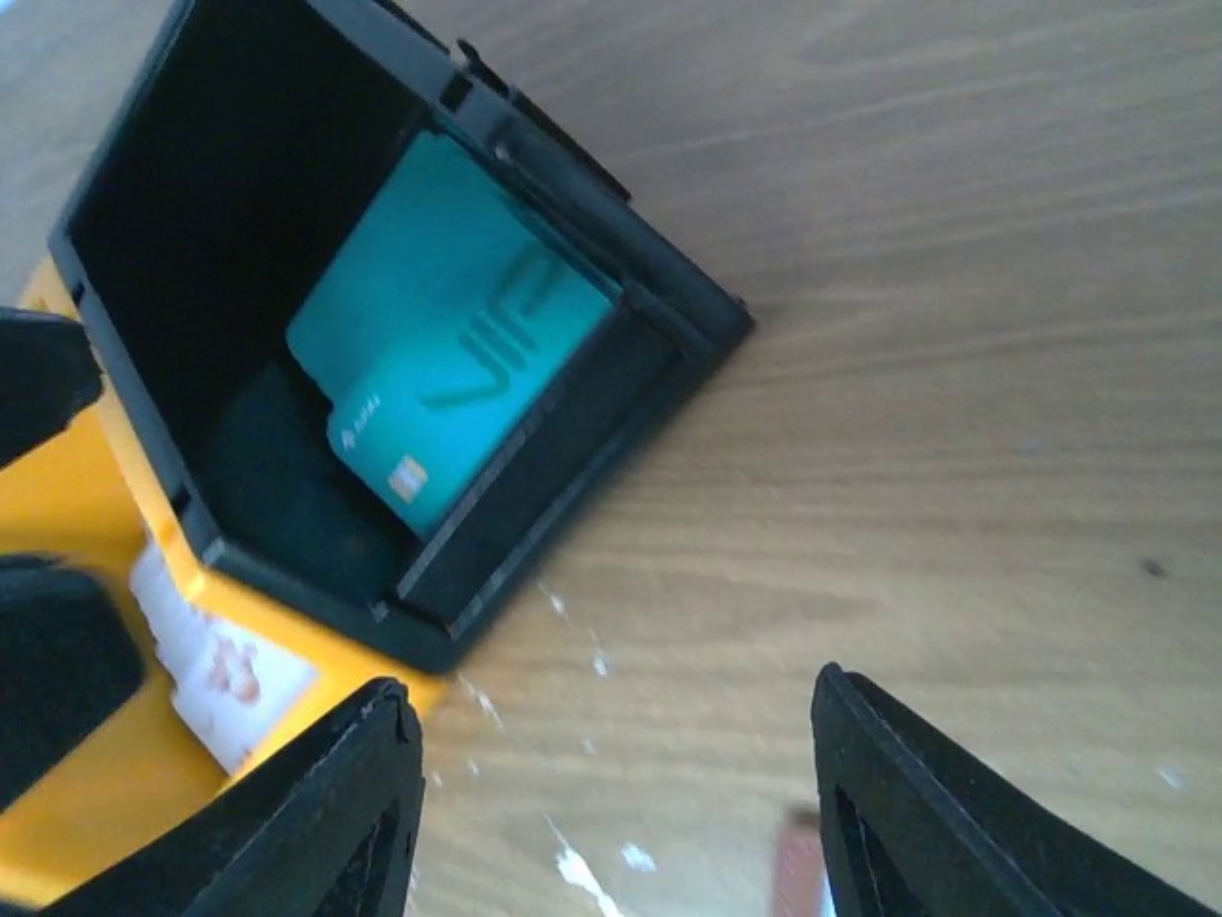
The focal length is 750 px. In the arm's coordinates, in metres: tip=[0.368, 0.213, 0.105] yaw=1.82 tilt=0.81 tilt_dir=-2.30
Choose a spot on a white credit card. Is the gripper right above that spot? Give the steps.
White credit card: at (239, 682)
Going straight down, the gripper lands at: (820, 665)
Error right in the picture ≈ -0.189 m
Error up in the picture ≈ -0.011 m
Picture right, in the arm's axes = (cos(yaw), sin(yaw)) = (cos(1.82), sin(1.82)) = (-0.247, 0.969)
Picture up, in the arm's axes = (-sin(yaw), cos(yaw)) = (-0.969, -0.247)
Move = error right × picture right + error up × picture up = -0.189 × (-0.247, 0.969) + (-0.011) × (-0.969, -0.247) = (0.057, -0.180) m
New position = tip + move = (0.368, 0.213) + (0.057, -0.180) = (0.425, 0.033) m
Length of the move = √(0.057² + (-0.180)²) = 0.189 m
Lined up (within 0.02 m)? 0.189 ≥ 0.02, so no
